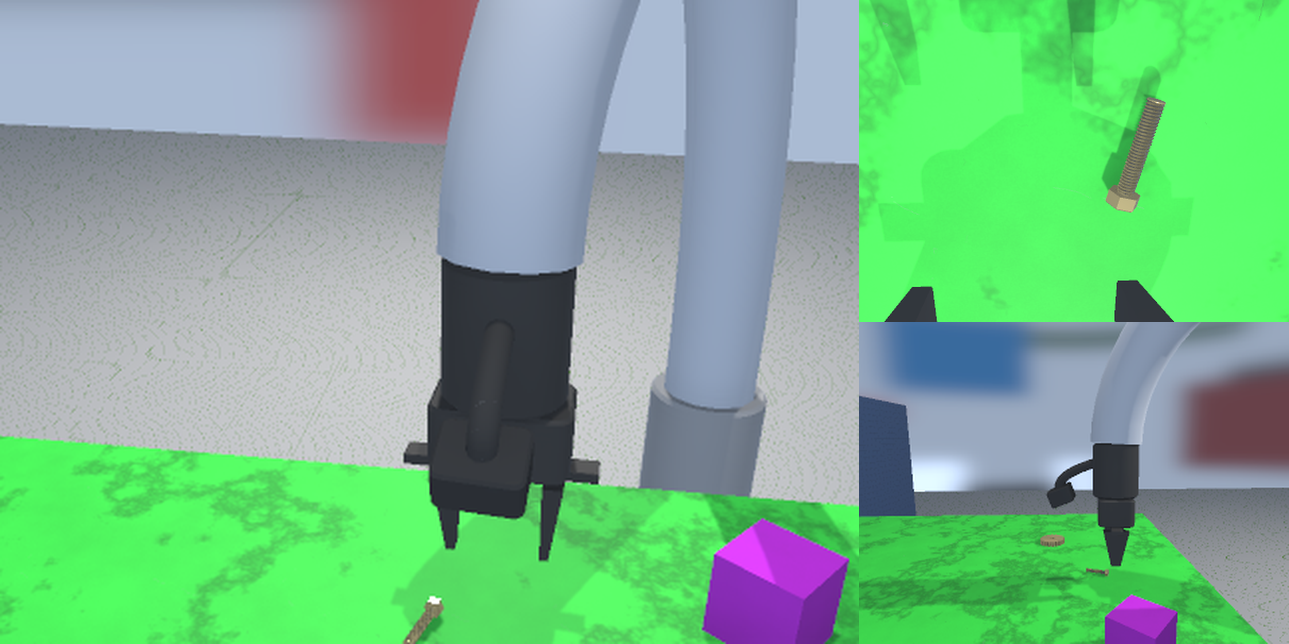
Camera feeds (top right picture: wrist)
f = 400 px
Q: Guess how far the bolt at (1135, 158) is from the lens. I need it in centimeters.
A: About 12.8 centimeters.
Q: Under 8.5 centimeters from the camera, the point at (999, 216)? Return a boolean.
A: false
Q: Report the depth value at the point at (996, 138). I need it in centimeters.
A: Looks like 12.7 centimeters.
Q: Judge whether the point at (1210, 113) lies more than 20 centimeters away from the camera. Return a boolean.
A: false
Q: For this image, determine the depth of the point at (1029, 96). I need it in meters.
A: Maybe 0.124 meters.
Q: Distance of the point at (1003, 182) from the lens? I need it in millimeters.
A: 133 millimeters.
